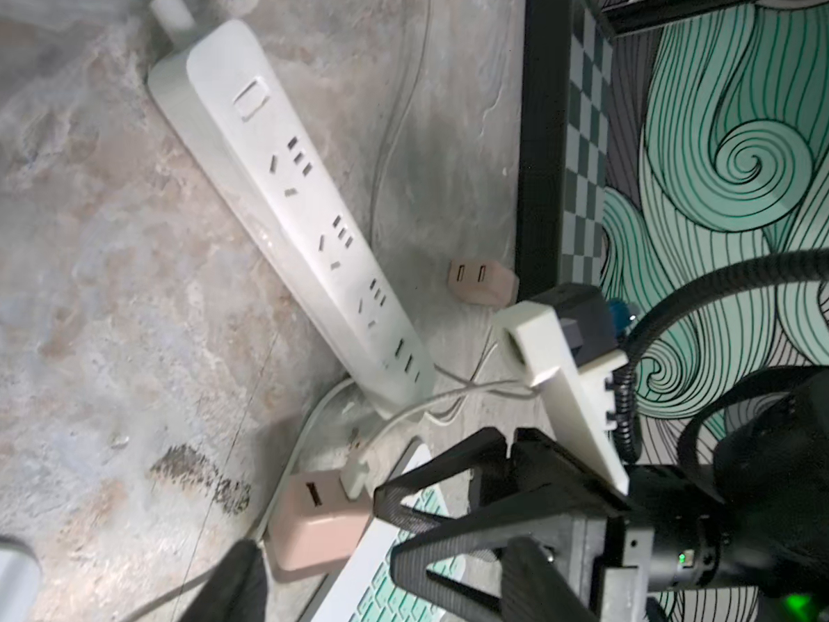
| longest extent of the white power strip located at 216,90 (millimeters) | 202 |
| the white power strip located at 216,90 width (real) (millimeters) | 45 |
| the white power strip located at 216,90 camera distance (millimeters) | 174 |
